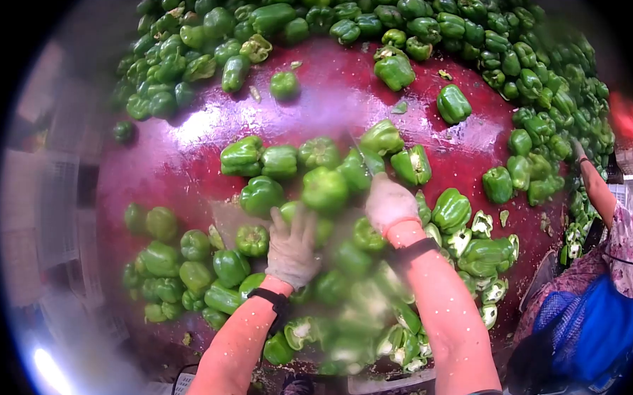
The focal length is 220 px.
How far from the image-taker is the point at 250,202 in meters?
0.39

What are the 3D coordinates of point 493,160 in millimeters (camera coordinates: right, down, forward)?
(485, -117, 448)

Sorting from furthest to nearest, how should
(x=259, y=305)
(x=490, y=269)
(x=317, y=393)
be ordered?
(x=317, y=393) > (x=490, y=269) > (x=259, y=305)

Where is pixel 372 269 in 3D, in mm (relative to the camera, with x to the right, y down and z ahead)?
(113, 147, 419)

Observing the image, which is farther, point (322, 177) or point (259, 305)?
point (322, 177)

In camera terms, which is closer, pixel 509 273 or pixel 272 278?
pixel 272 278

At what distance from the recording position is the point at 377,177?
1.186ft

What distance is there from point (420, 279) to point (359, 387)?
573 millimetres

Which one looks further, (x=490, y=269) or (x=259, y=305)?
(x=490, y=269)

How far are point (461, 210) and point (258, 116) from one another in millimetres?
500

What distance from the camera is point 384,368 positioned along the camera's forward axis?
17.68 inches

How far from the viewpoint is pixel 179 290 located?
460 mm

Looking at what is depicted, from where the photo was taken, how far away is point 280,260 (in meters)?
0.38

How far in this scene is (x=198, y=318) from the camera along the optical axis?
48.6cm

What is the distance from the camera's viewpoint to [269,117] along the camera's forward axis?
48.2 centimetres

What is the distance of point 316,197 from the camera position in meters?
0.40

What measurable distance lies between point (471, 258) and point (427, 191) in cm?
19.6

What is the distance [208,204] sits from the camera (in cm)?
48.5

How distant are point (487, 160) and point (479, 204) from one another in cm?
12.8

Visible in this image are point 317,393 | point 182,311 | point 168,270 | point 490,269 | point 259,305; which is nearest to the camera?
point 259,305

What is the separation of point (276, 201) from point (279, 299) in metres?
0.18

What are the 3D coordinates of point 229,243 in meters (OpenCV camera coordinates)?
(-0.211, 0.107, 0.485)

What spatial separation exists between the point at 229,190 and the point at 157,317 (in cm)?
45.2
